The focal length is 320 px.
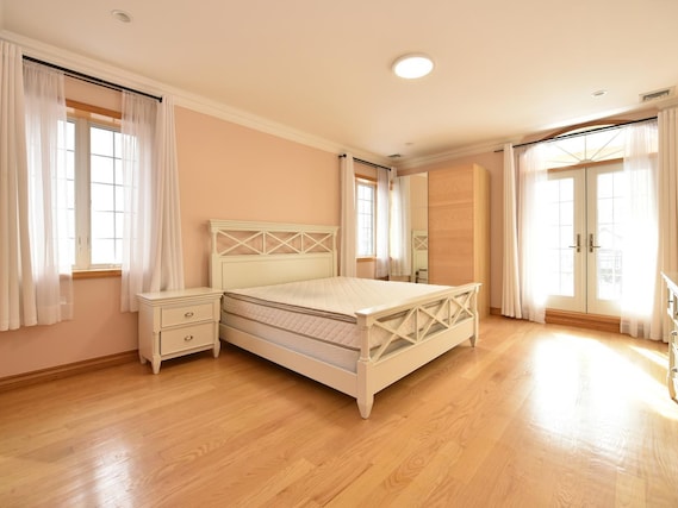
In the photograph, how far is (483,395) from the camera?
91.4 inches

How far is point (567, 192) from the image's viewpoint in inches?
173

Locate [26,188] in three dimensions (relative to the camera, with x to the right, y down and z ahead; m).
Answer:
(-2.37, -0.50, 2.53)

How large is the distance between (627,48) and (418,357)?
9.87ft

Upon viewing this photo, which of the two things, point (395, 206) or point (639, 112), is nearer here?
point (639, 112)

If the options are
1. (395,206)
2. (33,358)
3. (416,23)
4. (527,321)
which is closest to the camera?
(416,23)

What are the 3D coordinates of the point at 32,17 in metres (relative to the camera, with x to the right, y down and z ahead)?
(-2.14, -1.66, 2.33)

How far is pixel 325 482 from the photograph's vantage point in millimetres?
1509

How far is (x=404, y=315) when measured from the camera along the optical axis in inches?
96.4

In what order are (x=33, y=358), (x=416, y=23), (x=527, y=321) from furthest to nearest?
(x=527, y=321), (x=33, y=358), (x=416, y=23)

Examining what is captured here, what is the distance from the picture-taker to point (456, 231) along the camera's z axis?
474cm

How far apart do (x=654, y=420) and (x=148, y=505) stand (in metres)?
2.87

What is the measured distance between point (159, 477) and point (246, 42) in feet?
9.57

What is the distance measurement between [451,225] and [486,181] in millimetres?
920

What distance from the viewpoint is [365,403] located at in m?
2.04

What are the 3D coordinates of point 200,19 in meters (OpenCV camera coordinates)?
(-0.97, -1.67, 2.30)

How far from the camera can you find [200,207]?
359 centimetres

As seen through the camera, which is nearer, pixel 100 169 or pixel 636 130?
pixel 100 169

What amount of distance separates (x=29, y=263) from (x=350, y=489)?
9.25 ft

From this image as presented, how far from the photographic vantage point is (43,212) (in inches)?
103

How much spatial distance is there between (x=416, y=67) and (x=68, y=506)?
357 cm

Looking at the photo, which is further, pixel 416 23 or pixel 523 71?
pixel 523 71

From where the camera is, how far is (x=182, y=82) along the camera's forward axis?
3205 millimetres
